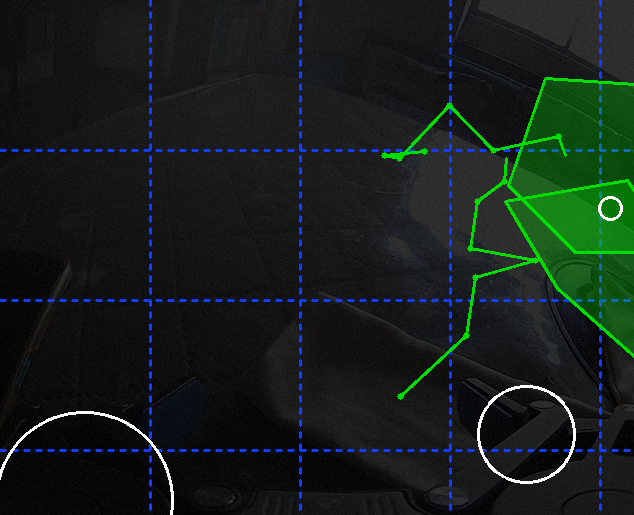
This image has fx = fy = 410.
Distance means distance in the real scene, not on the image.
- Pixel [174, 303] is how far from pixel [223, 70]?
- roughly 332.9 centimetres
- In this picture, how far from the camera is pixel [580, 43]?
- Close to 198.8 centimetres.
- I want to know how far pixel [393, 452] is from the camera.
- I'd estimate 15.6 centimetres.
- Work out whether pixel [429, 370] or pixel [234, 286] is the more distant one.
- Farther: pixel [234, 286]
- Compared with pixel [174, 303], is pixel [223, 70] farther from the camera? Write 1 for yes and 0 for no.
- 1
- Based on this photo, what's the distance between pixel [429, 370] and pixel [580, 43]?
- Straight line: 288.8 centimetres.
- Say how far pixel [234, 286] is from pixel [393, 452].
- It comes to 12.5 centimetres.
